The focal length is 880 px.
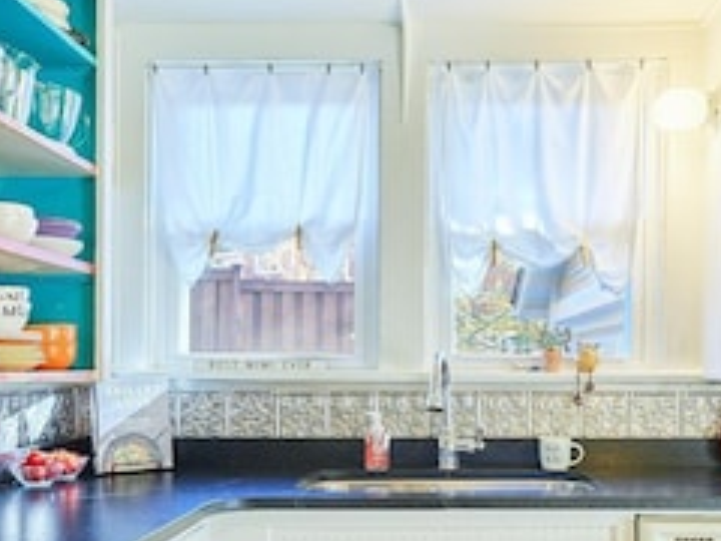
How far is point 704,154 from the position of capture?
99.7 inches

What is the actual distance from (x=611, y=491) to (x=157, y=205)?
61.6 inches

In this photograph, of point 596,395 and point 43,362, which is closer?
point 43,362

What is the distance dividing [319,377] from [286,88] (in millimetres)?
862

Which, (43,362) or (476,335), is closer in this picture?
(43,362)

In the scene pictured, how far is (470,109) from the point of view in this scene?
8.73ft

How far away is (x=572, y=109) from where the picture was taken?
8.61 feet

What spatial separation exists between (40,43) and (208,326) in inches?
35.0

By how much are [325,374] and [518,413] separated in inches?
22.0

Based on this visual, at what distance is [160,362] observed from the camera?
2.66 metres

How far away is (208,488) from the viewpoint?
6.93 ft

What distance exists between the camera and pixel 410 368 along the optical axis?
2.55m

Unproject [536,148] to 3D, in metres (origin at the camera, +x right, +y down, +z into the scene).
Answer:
(0.53, -0.35, 2.63)

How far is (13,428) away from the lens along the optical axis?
2.23m

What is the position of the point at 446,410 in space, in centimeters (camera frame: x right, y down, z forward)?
(24, 39, 238)

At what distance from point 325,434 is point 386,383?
23 cm

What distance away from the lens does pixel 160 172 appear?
2.73 m

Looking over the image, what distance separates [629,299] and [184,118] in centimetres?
142

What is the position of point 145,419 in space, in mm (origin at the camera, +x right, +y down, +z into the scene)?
(-579, 416, 2423)

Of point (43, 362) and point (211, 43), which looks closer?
point (43, 362)

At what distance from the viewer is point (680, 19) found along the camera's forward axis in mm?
2565
